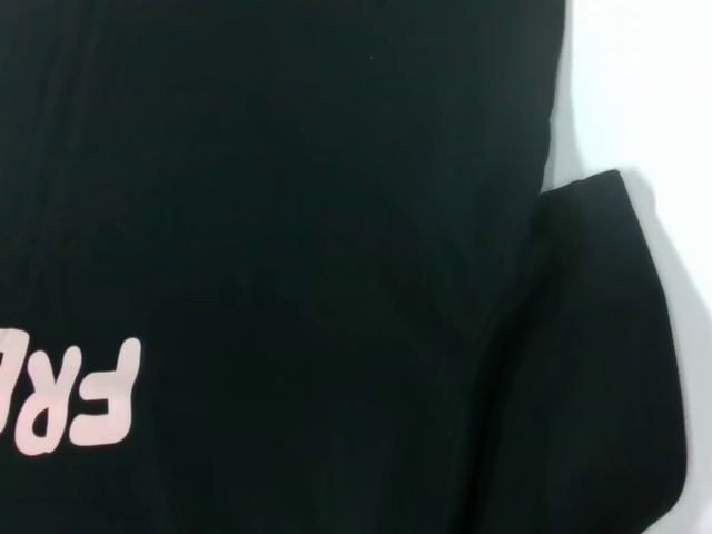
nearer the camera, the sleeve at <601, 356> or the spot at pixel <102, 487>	sleeve at <601, 356>
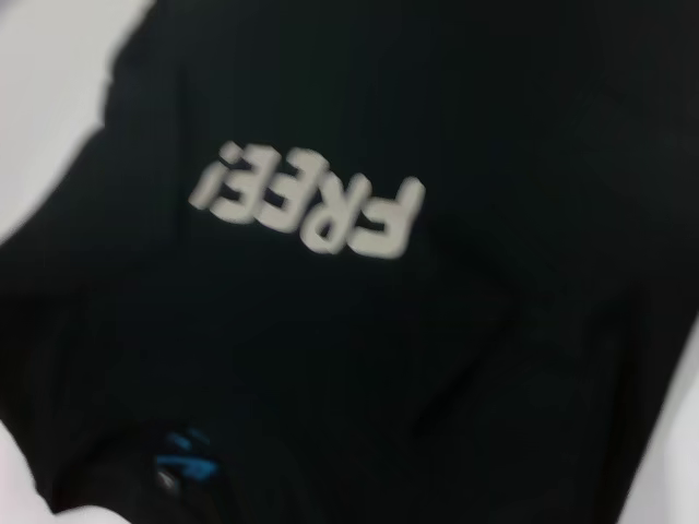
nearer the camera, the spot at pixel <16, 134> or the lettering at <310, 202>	lettering at <310, 202>
